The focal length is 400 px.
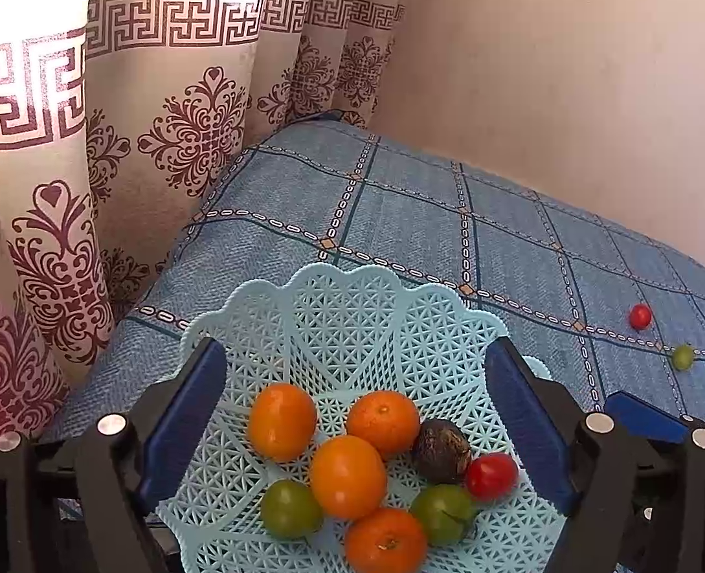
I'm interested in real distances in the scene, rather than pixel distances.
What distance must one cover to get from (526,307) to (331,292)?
7.79 inches

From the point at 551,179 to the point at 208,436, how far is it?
1202 millimetres

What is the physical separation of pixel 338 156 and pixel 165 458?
42.6 cm

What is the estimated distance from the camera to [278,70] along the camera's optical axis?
0.426m

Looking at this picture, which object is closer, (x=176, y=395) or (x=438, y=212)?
(x=176, y=395)

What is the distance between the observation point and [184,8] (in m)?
0.248

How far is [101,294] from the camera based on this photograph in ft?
0.685

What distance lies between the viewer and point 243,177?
37.4cm

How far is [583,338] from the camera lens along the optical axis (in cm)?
33.1

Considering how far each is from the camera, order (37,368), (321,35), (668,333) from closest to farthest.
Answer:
1. (37,368)
2. (668,333)
3. (321,35)

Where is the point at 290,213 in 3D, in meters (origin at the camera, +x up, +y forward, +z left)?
(0.063, 0.345, 0.054)

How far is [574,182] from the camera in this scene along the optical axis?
1.070m

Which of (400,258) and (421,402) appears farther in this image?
(400,258)

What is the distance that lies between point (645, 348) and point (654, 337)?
1.28 inches

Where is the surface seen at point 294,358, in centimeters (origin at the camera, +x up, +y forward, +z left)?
(-4.3, 23.2, 3.4)

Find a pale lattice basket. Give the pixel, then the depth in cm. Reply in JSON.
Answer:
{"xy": [357, 320], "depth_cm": 24.9}

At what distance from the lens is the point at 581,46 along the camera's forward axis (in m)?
0.823

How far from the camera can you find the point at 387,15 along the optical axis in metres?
0.619
